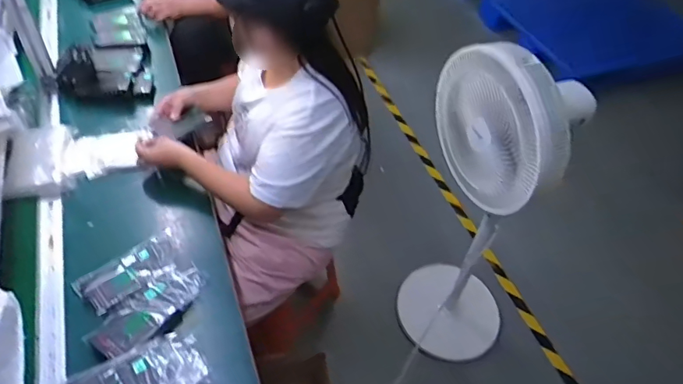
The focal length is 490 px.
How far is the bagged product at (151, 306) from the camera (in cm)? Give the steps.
Edge pixels: (99, 352), (203, 275)
True size ~ 23.8 cm
Size in pixels = sqrt((203 - 99)**2 + (352 - 275)**2) = 129 px
Distance = focal length * true size / size in pixels = 490 * 23.8 / 129 = 90.4 cm
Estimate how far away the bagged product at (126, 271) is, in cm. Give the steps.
Edge pixels: (85, 300), (179, 240)
True size ~ 21.6 cm
Size in pixels = sqrt((179 - 85)**2 + (300 - 240)**2) = 112 px
Distance = focal length * true size / size in pixels = 490 * 21.6 / 112 = 94.5 cm
